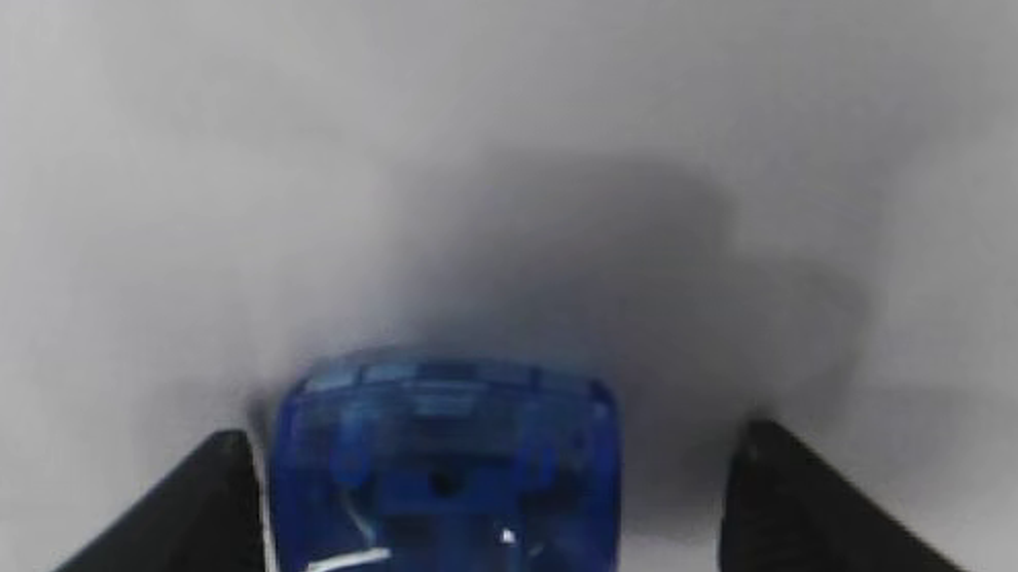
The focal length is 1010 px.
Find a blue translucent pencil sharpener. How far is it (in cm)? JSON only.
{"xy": [445, 490], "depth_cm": 10.5}
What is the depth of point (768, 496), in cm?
10.2
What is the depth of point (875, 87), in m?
0.094
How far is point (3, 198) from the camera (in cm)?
10.7
